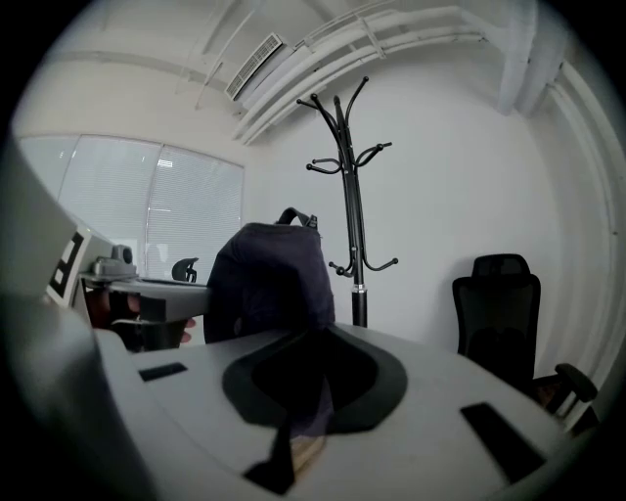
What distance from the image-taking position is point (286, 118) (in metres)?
1.74

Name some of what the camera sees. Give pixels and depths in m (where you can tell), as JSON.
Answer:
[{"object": "coat stand", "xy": [351, 196], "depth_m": 0.433}, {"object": "bag", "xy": [270, 279]}]

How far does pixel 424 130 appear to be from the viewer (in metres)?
0.73

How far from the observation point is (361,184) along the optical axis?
106.8 cm

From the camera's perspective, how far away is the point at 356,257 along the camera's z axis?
0.42m

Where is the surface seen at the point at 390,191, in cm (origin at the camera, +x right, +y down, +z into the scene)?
(52.4, -39.8, 93.0)

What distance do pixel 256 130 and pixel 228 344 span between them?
2.35 m

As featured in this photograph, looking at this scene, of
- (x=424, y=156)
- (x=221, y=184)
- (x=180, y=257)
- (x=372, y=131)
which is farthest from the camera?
(x=221, y=184)

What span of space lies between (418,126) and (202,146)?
2289 millimetres

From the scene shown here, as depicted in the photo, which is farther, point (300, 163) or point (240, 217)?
point (240, 217)

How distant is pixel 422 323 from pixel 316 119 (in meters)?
2.15

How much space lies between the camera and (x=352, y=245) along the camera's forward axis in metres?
0.43

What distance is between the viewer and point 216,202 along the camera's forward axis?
1.55 metres

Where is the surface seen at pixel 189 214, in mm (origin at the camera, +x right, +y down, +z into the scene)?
(-1402, -372, 1324)

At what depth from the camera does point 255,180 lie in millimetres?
1914

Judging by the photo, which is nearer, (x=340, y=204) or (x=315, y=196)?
(x=340, y=204)

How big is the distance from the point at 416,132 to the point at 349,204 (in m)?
0.98

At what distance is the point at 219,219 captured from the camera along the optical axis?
157.7 cm
